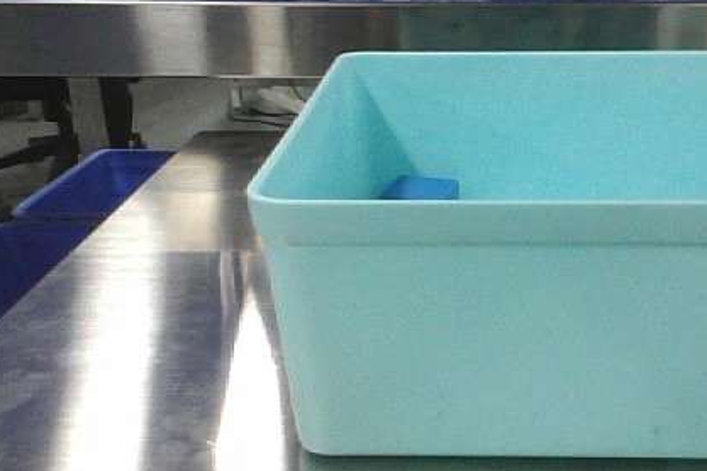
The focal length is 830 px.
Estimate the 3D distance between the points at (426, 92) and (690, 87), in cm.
14.8
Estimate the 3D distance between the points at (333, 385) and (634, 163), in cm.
26.6
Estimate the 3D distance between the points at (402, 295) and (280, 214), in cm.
4.6
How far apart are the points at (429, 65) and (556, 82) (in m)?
0.07
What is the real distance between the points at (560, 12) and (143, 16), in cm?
32.5
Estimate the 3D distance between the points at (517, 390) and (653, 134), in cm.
24.4
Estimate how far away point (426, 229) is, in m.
0.25
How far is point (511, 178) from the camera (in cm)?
48.8
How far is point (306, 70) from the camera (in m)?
0.66
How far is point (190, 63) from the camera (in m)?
0.66
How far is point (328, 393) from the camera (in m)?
0.28
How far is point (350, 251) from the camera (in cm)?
25.7
